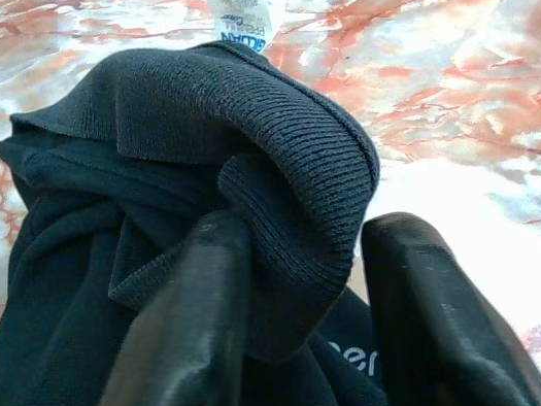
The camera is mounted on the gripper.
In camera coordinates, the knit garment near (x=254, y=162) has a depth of 9.4 centimetres.
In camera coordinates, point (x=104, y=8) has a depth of 49.6 centimetres.
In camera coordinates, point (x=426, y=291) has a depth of 6.4 centimetres.
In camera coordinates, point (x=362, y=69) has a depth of 32.1 centimetres.
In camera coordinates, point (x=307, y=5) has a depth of 43.1 centimetres.
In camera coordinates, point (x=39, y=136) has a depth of 17.9 centimetres.
